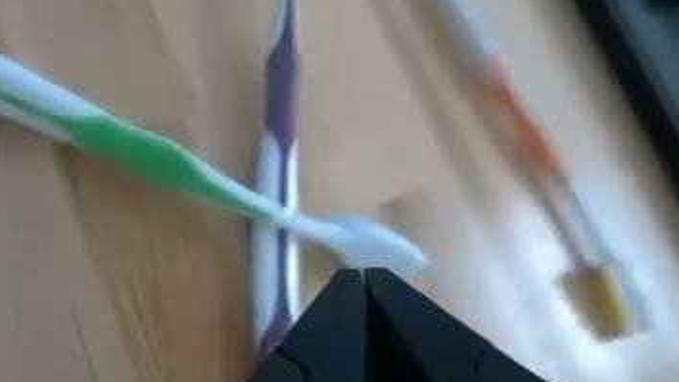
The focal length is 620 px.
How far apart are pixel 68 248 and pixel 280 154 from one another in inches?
2.59

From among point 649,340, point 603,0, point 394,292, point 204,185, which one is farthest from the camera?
point 603,0

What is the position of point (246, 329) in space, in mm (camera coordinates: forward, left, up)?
(160, 24, -36)

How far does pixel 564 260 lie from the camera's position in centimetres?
24.1

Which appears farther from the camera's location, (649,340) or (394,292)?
(649,340)

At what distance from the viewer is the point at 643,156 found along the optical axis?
30.3 centimetres

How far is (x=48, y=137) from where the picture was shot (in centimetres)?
14.9

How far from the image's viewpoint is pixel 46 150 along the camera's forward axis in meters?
0.15

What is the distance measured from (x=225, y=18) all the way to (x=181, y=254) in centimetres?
8.0

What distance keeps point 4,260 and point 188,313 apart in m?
0.04

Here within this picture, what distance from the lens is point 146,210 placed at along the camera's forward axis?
6.16 inches

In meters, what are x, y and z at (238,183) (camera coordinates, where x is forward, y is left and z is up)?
(0.175, 0.029, 0.002)

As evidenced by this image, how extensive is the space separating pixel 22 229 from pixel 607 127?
25.5 cm

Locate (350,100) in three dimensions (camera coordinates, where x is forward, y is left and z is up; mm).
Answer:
(210, -3, 31)

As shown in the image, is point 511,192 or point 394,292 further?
point 511,192

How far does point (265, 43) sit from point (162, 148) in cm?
5.9

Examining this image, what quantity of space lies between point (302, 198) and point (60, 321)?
76 millimetres

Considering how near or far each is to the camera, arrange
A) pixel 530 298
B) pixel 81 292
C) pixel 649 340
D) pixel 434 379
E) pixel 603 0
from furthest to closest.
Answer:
pixel 603 0, pixel 649 340, pixel 530 298, pixel 81 292, pixel 434 379

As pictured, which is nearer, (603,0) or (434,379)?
(434,379)

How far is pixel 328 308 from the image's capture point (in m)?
0.09

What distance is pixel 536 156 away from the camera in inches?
10.08

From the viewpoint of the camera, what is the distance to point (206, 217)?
0.542 feet

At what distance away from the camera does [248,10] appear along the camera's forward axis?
0.655 ft
